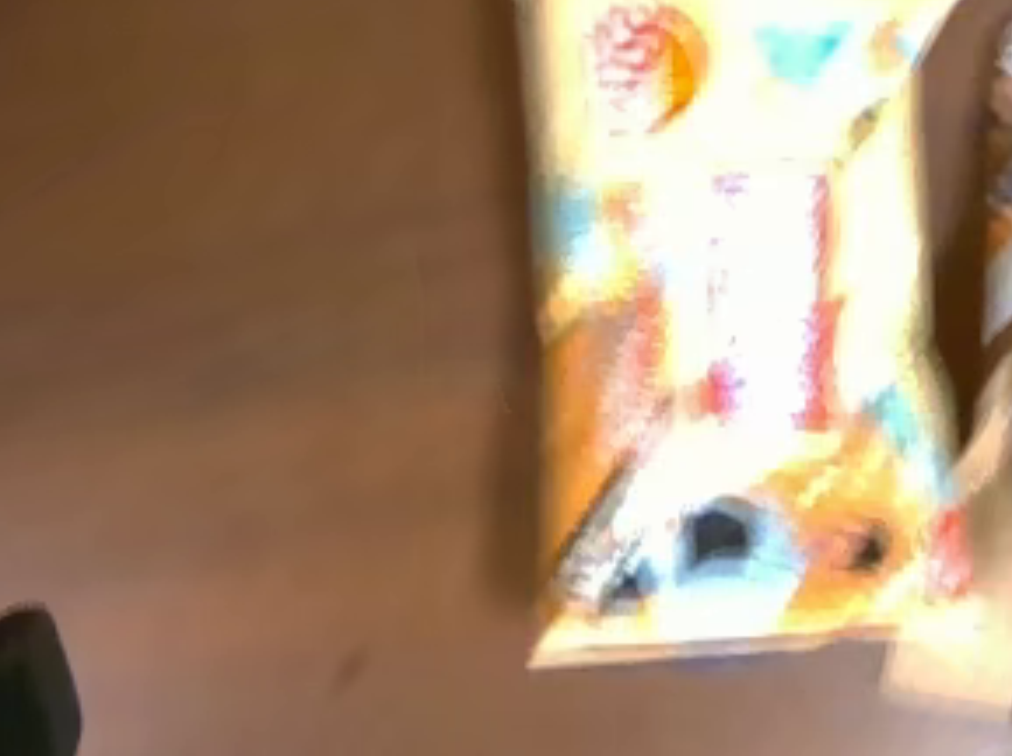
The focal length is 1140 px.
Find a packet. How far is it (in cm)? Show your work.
Pixel: (726, 36)
Opposite edges: (537, 283), (922, 283)
Size in the image = 922 - 537 = 385 px
Real size ≈ 11.5 cm
Distance = focal length · real size / size in the image = 1140 · 11.5 / 385 = 34.1 cm
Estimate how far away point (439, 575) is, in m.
0.362
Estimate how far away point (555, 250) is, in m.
0.336
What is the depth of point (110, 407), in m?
0.345
